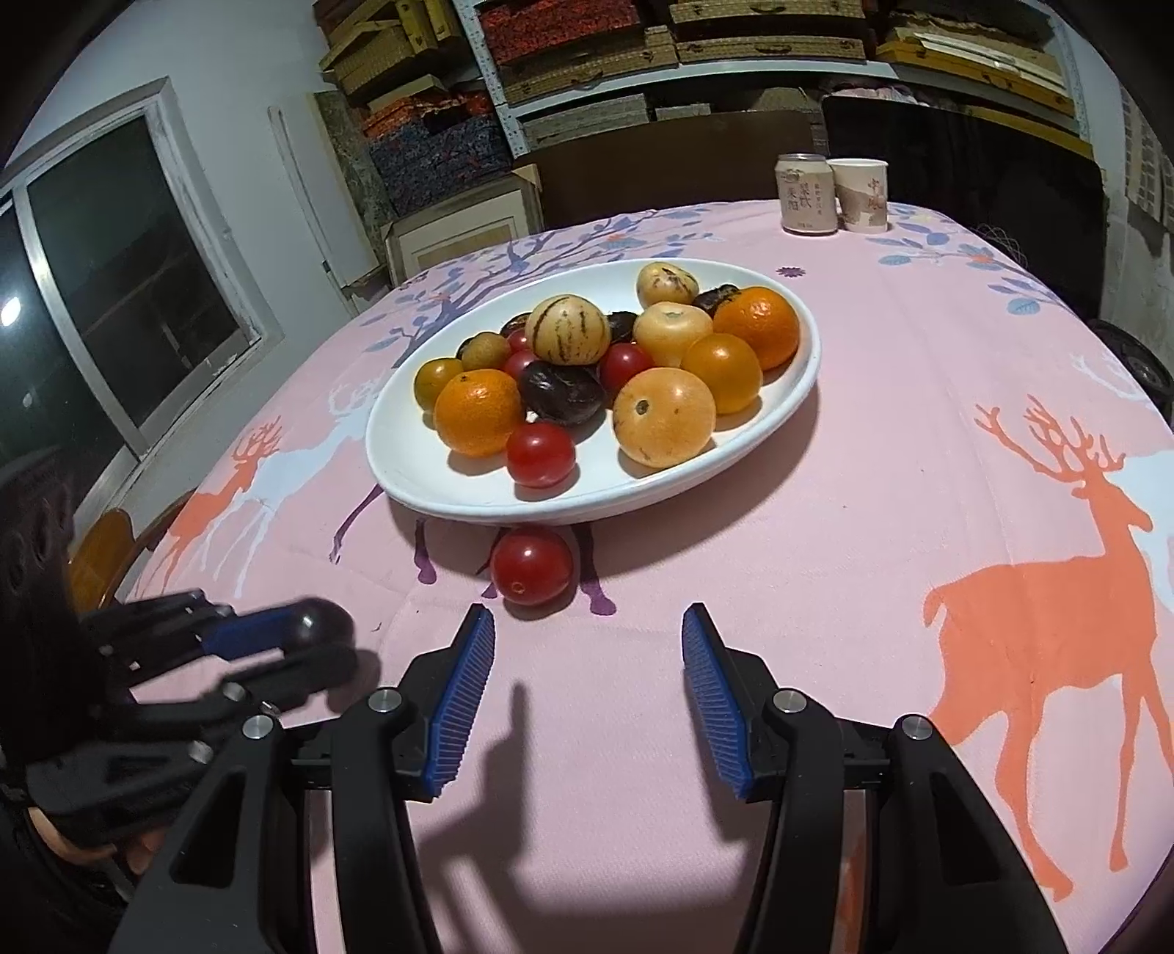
The white plate at x=804, y=368 — depth? Round it.
Answer:
approx. 7 in
Which object, the can at x=806, y=195 or the loose red tomato at x=530, y=566, has more distance to the camera?
Answer:
the can
If you measured straight from the paper cup at x=866, y=195 to the can at x=806, y=195 with a ruler, what would you get? Round it.
Answer:
approx. 3 in
Is the loose red tomato at x=530, y=566's width bigger than 2 in?
Answer:
no
